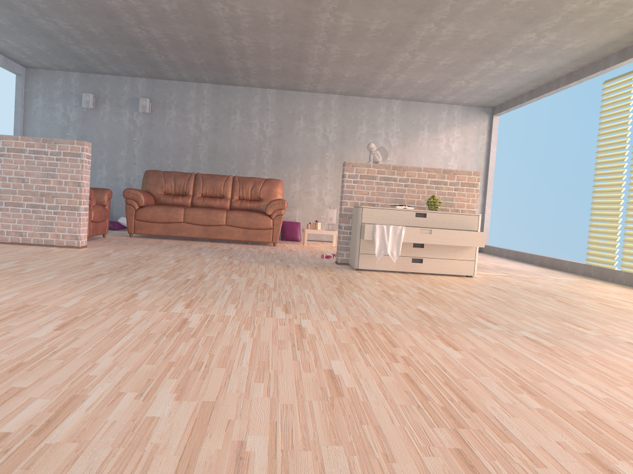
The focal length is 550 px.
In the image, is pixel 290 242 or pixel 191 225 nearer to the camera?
pixel 191 225

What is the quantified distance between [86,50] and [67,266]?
448 cm

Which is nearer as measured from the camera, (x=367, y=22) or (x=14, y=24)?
(x=367, y=22)

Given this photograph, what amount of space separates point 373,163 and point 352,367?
3.83 meters

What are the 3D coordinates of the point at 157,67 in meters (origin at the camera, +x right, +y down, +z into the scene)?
(-2.35, -2.51, 8.10)

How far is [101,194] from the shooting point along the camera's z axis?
6843 millimetres

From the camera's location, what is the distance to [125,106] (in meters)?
8.89

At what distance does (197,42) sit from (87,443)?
619cm

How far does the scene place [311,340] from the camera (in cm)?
231

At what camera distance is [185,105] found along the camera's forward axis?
352 inches

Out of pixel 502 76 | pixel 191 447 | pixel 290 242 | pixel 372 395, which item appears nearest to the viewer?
pixel 191 447

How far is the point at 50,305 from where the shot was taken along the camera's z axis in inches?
105

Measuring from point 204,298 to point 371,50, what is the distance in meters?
4.41

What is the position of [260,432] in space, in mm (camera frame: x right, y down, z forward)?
(-138, 481, 1348)

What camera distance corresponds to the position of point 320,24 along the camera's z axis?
18.8 feet

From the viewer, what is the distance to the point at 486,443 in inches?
54.1

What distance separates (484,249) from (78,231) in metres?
6.46

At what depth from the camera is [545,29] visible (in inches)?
213

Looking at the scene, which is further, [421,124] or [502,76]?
[421,124]

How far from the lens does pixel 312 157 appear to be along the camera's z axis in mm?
9154

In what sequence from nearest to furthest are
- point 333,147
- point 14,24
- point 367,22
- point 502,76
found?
point 367,22
point 14,24
point 502,76
point 333,147

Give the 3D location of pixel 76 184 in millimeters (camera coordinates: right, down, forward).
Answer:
(-2345, -517, 5366)

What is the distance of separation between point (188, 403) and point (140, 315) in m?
1.18
